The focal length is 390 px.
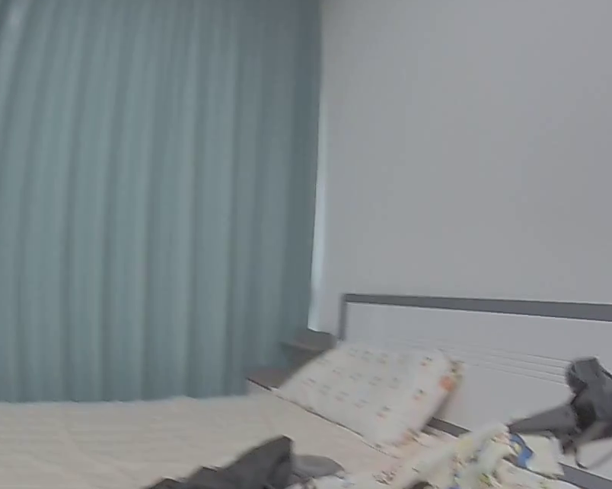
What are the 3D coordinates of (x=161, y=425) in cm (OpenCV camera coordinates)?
(-45.4, 56.9, 110.8)

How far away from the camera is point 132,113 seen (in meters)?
1.717

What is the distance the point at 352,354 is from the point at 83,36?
191.5 cm

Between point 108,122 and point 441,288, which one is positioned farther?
point 108,122

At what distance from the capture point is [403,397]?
3.766ft

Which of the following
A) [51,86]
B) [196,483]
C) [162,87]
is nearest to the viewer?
[196,483]

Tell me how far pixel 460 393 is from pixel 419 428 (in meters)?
0.196

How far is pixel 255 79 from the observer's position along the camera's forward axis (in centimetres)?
207.5

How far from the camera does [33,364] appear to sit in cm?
136.7

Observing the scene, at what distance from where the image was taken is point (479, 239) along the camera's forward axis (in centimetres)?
126.0

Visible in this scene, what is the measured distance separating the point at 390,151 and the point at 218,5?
1273 millimetres

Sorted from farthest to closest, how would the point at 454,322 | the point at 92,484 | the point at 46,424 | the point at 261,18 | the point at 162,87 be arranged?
the point at 261,18 → the point at 162,87 → the point at 454,322 → the point at 46,424 → the point at 92,484

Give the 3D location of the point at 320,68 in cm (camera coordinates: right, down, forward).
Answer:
(10.2, -105.7, 231.3)

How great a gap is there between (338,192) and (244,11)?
3.840 ft

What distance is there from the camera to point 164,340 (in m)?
1.680

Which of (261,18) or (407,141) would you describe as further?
(261,18)

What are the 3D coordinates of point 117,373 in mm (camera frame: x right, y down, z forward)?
(-828, 555, 1545)

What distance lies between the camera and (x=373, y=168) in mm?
1809

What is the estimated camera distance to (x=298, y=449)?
993 millimetres

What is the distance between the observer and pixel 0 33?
1.422 m

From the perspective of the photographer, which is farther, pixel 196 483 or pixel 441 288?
pixel 441 288

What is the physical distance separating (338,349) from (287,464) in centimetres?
96.5

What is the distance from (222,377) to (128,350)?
0.483 meters
